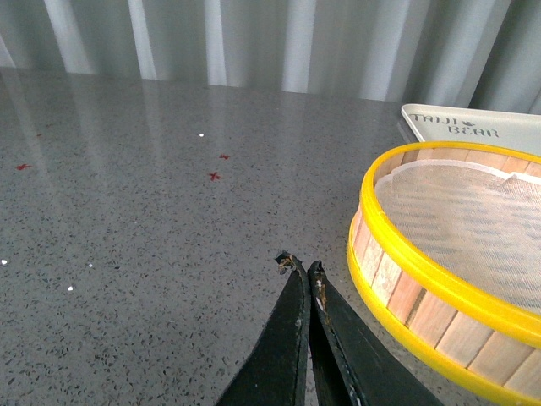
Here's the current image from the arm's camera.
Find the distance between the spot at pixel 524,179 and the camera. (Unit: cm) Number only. 31.1
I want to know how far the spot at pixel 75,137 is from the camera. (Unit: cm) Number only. 44.3
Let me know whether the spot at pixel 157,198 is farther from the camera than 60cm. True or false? false
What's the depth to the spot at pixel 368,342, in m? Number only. 0.069
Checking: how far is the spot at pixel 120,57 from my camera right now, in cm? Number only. 67.2
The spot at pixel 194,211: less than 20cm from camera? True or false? false
